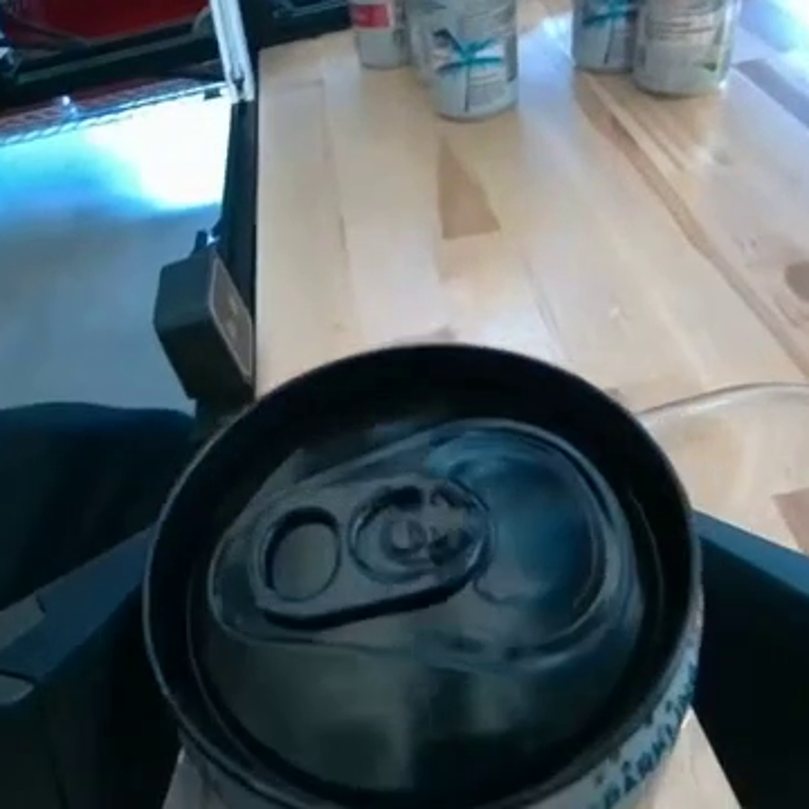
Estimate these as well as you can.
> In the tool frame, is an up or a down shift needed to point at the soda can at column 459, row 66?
Shift up.
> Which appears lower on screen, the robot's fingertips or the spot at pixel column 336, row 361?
The robot's fingertips are lower in the shot.
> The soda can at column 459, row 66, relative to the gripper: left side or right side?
Right, judging by the image.
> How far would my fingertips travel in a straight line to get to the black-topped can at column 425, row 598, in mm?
I estimate 34 millimetres.
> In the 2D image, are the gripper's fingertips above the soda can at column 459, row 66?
No.
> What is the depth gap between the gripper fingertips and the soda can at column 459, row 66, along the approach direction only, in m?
About 0.401 metres.
